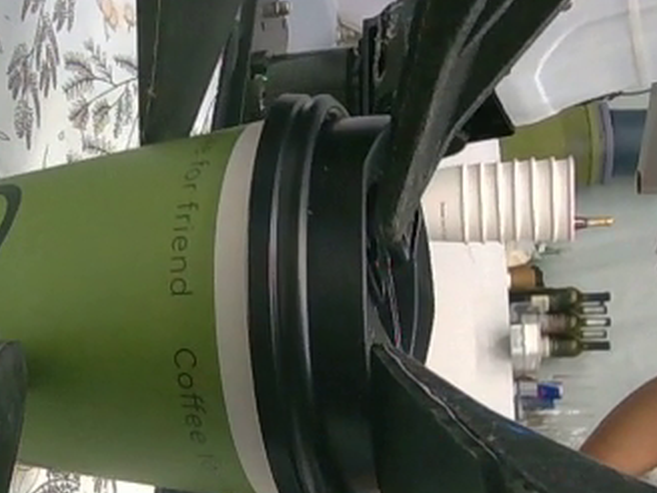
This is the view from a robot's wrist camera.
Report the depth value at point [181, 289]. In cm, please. Somewhere near 13.9 cm.
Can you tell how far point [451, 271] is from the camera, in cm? 264.0 cm or so.
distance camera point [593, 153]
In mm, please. I'd say 2849 mm.
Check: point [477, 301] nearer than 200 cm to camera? No
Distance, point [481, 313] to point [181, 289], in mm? Estimated: 2481 mm.
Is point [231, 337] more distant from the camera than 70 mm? Yes
